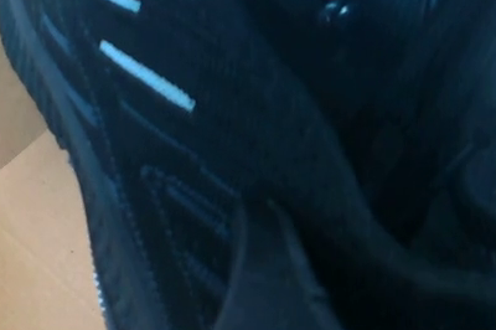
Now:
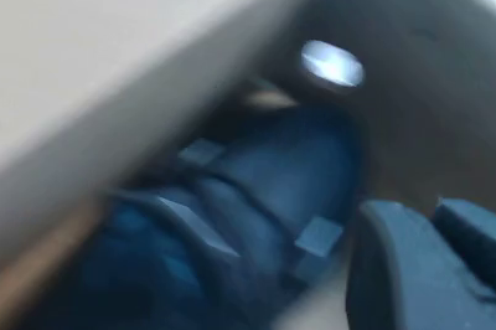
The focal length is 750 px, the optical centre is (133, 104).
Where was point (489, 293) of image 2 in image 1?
on the gripper
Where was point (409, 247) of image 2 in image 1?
on the gripper
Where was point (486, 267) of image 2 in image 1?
on the gripper
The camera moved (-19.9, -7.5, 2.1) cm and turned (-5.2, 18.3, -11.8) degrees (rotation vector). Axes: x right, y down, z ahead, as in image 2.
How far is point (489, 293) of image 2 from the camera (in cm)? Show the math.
Same point in image 1: it moves with the camera, so can't triangulate
Depth: about 8.4 cm
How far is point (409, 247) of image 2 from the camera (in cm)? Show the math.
Same point in image 1: it moves with the camera, so can't triangulate
Depth: about 9.3 cm
